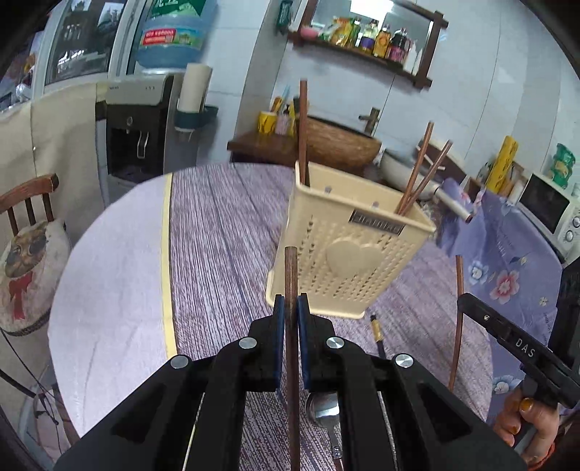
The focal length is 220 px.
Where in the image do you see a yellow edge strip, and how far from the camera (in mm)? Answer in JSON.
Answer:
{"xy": [166, 261], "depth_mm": 258}

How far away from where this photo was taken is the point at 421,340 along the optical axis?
0.261 meters

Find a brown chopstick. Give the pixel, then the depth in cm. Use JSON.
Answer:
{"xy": [291, 275], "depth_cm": 12.5}

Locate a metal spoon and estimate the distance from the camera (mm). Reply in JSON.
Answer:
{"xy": [323, 408], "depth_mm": 156}

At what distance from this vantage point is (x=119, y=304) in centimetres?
18.9

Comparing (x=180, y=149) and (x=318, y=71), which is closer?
(x=180, y=149)

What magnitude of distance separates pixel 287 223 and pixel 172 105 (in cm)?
65.7

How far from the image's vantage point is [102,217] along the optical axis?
0.274m

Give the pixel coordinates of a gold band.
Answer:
(377, 335)

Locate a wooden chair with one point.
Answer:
(29,203)

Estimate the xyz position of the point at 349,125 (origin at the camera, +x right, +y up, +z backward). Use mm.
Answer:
(309, 625, -1029)

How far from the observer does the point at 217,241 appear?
0.313m

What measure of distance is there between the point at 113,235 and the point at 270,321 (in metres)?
0.311

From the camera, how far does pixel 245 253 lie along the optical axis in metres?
0.314

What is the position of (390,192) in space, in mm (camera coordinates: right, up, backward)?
(113, 57, -229)

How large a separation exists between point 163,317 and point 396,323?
0.298 meters

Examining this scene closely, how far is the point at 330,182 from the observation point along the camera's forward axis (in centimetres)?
22.5

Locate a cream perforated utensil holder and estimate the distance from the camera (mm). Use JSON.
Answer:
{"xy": [353, 250], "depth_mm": 195}

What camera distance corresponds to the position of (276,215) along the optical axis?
41.2cm

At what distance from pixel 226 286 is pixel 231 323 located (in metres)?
0.053

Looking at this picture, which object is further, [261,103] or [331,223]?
[261,103]

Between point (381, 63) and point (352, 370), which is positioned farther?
point (381, 63)

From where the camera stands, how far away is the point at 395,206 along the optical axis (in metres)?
0.237
